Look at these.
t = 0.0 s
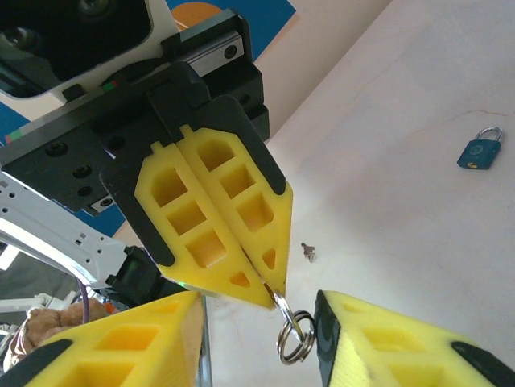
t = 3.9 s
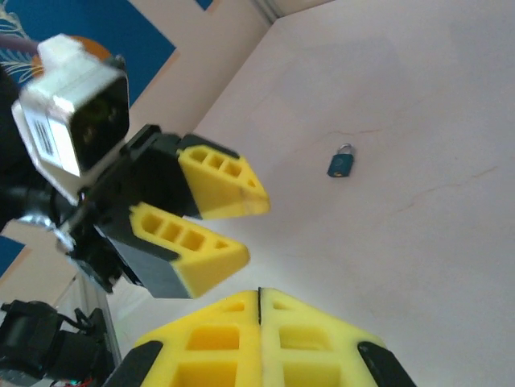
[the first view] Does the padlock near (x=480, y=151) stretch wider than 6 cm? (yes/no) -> No.
